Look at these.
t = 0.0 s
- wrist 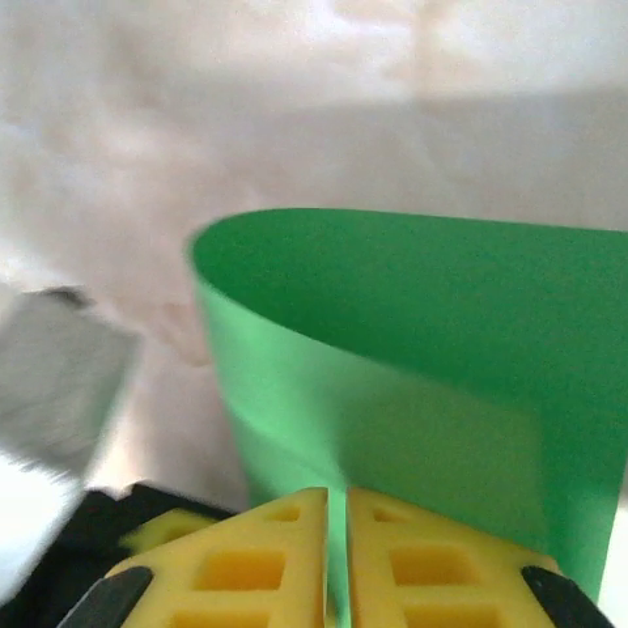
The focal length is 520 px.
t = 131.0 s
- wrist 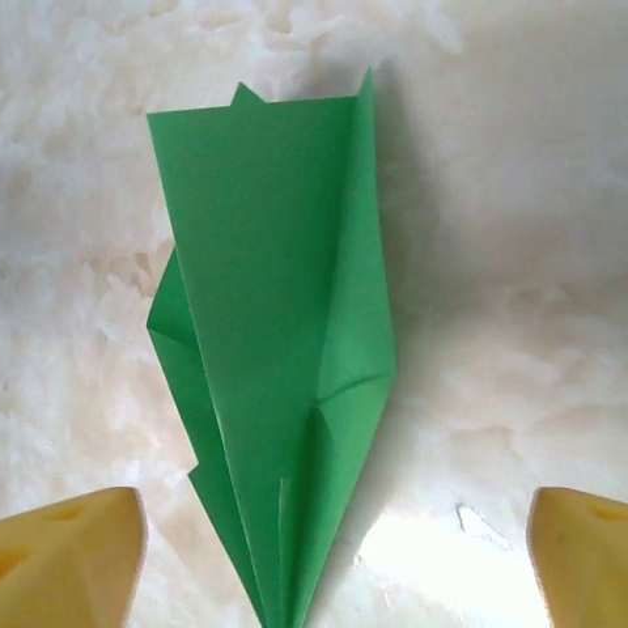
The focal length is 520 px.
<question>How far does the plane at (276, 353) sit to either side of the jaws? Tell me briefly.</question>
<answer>1.8 centimeters to the left or so.</answer>
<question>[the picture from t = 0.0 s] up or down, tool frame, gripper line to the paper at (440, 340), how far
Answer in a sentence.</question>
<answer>The paper at (440, 340) is 2.3 centimeters up.</answer>
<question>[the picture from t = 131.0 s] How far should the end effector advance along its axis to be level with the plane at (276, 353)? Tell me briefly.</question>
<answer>7.0 centimeters from the fingertips.</answer>
